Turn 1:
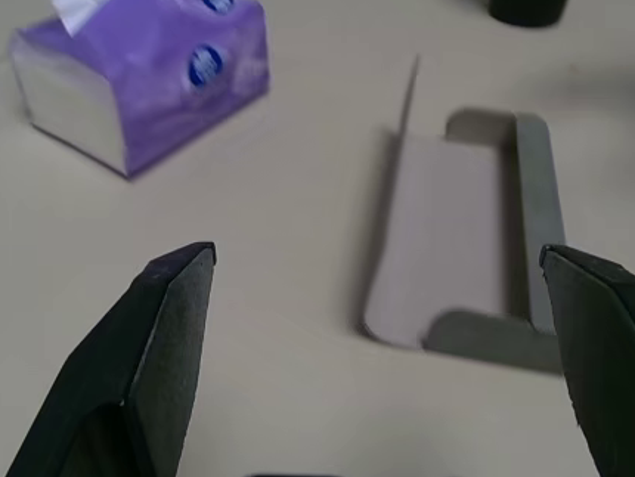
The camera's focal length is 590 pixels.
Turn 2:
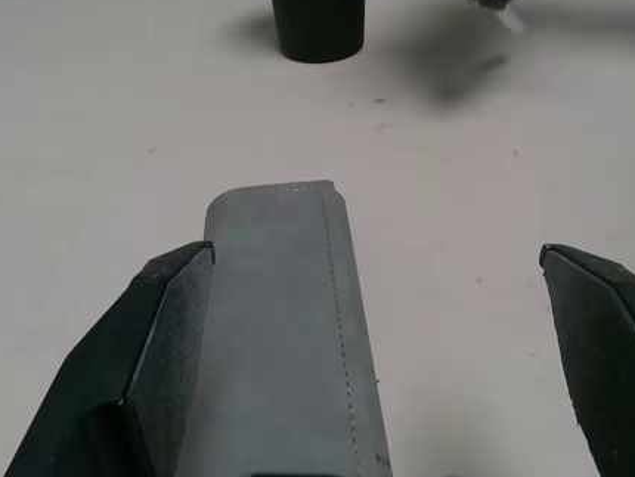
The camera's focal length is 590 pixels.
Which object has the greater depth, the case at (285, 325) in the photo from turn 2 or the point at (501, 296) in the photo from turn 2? The point at (501, 296) in the photo from turn 2
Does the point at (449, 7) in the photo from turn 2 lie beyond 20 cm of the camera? Yep
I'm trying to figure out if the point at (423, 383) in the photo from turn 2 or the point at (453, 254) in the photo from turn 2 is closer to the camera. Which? The point at (423, 383) in the photo from turn 2
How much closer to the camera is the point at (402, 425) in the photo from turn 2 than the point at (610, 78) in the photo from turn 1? 21.6 cm
